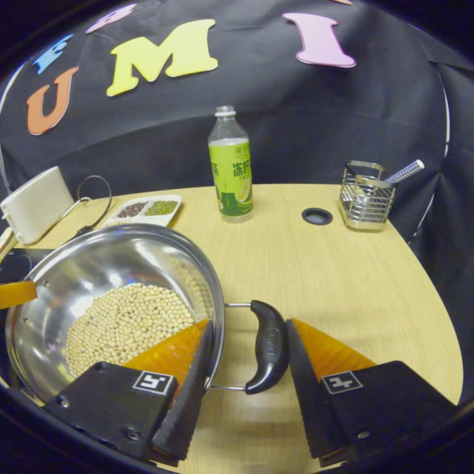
What depth would a depth sensor at the camera report for the green bottle, in millimetres? Number only.
270
How much jaw opening does the green bottle require, in millimetres? Number only.
59
